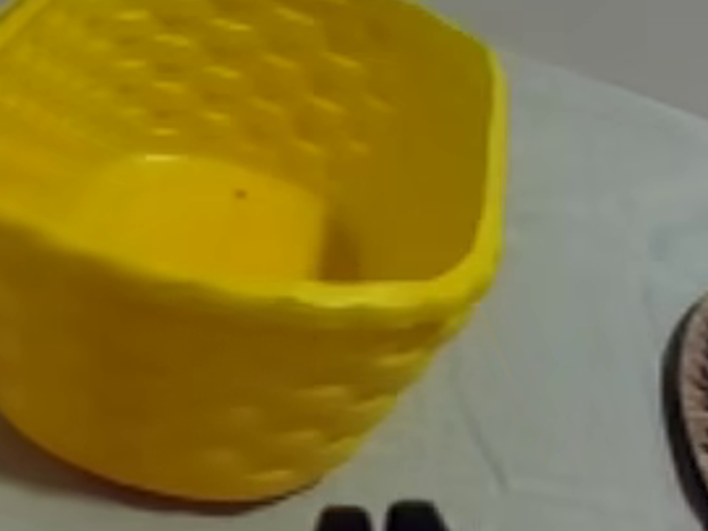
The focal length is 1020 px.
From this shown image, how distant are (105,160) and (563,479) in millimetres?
250

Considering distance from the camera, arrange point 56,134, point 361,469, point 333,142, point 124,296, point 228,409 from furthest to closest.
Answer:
point 333,142, point 56,134, point 361,469, point 228,409, point 124,296

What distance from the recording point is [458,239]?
0.33 m

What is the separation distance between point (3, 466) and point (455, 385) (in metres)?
0.19

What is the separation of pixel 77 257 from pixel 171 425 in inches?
2.61

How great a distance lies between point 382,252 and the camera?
443 mm

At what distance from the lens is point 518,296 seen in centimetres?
48.4

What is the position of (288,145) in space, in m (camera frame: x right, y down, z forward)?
(-0.031, -0.058, 0.486)

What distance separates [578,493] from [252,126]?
0.23 metres

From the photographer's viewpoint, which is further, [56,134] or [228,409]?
[56,134]

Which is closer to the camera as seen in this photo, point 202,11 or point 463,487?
point 463,487

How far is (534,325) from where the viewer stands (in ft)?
1.53

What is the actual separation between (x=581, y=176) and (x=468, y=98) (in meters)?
0.20

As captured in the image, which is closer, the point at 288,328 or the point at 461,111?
the point at 288,328

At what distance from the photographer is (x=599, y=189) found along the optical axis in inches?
23.01

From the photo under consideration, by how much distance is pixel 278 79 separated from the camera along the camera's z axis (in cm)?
47.0

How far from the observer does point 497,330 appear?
459mm

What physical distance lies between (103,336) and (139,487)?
0.283 ft

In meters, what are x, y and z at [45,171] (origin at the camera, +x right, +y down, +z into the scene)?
(-0.131, -0.041, 0.417)

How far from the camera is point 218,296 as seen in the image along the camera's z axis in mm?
262

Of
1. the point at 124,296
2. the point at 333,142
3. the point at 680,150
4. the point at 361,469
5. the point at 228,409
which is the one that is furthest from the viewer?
the point at 680,150

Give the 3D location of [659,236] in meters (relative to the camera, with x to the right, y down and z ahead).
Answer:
(0.174, -0.017, 0.558)

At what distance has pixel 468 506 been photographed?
37.1 cm
